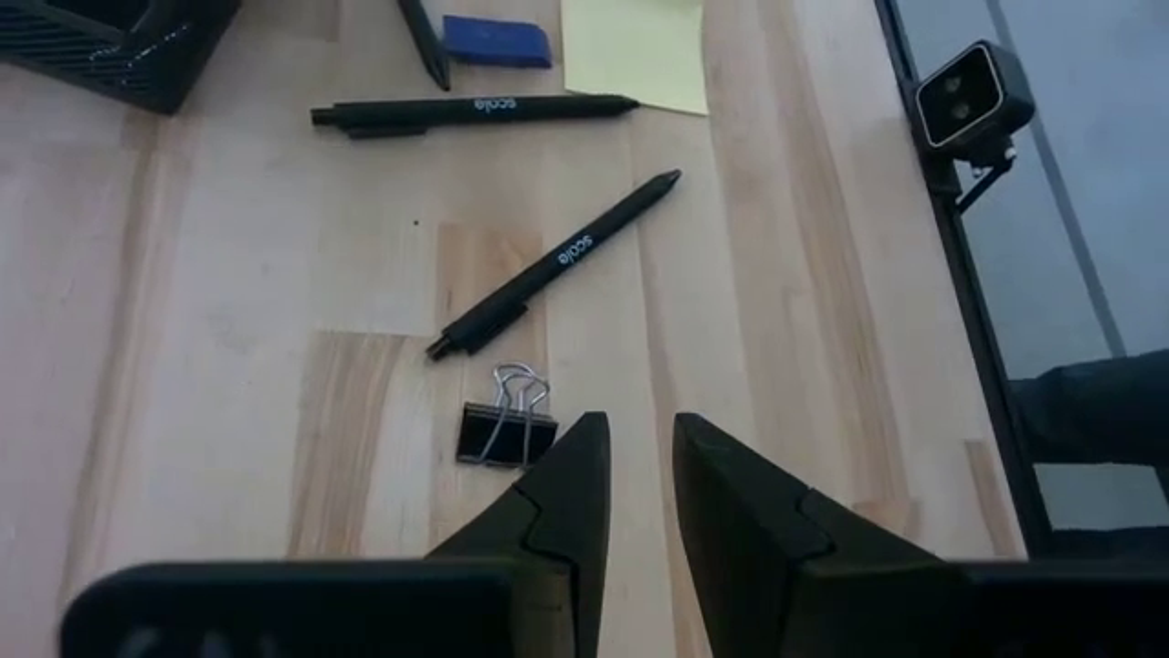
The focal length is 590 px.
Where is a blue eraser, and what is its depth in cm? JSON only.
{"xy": [484, 42], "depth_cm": 26.4}
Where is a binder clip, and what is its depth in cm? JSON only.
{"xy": [505, 432], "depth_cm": 21.4}
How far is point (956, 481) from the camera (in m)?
0.279
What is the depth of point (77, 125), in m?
0.204
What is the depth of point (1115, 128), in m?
2.094
